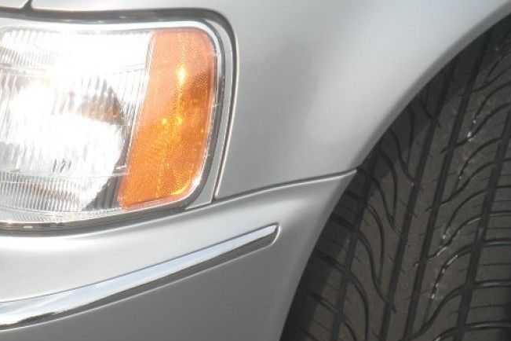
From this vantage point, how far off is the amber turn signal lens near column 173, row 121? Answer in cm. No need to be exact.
roughly 132 cm
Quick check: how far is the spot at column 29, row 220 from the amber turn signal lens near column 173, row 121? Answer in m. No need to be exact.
roughly 0.15 m
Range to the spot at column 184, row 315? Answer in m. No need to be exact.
roughly 1.35 m
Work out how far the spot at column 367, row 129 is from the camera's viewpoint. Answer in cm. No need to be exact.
roughly 135 cm
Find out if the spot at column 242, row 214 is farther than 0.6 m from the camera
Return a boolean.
true
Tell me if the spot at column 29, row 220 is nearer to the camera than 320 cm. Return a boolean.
true
